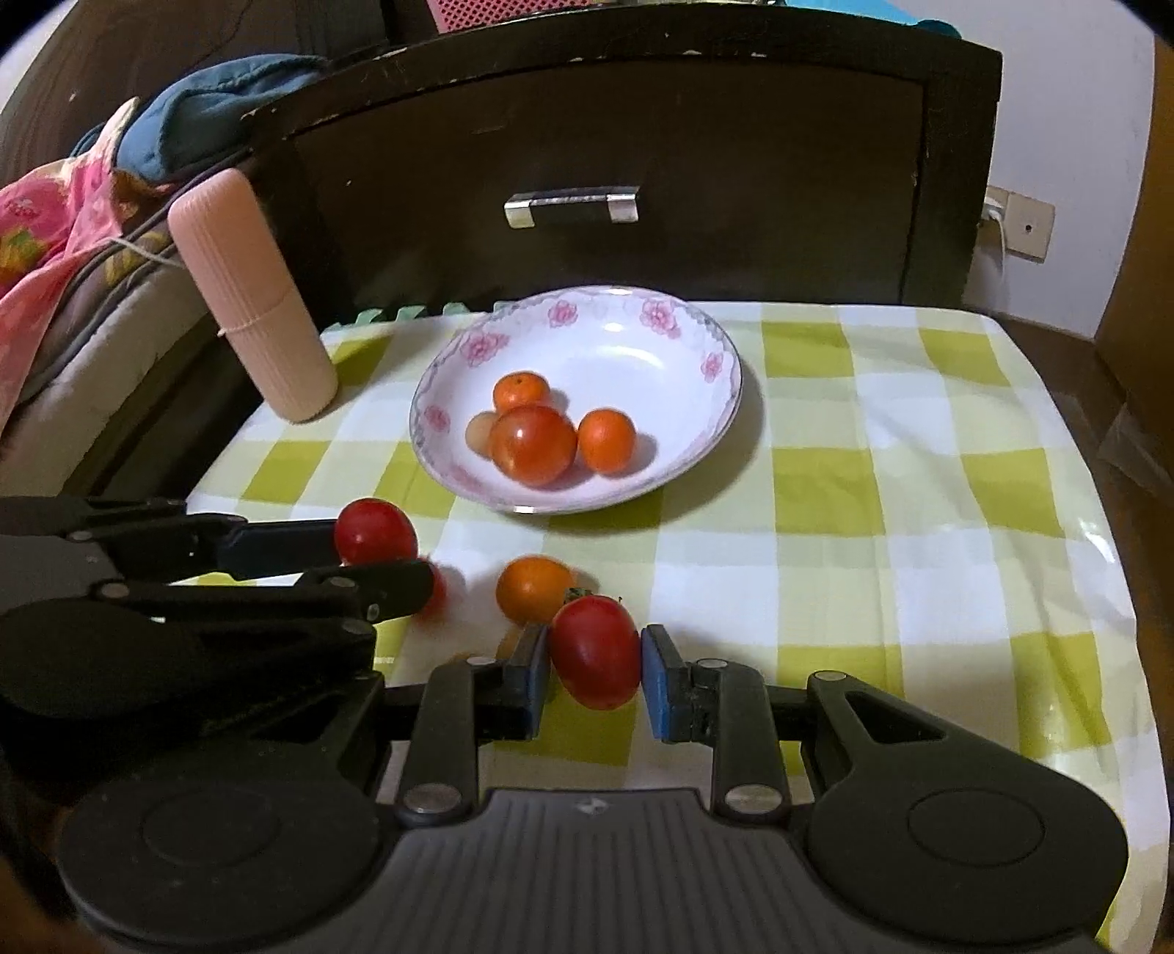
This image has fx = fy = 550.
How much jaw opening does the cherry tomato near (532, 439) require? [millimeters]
41 millimeters.

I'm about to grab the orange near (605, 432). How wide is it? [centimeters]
3 centimeters.

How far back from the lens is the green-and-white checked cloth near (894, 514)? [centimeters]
24 centimeters.

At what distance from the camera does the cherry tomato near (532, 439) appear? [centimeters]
26 centimeters.

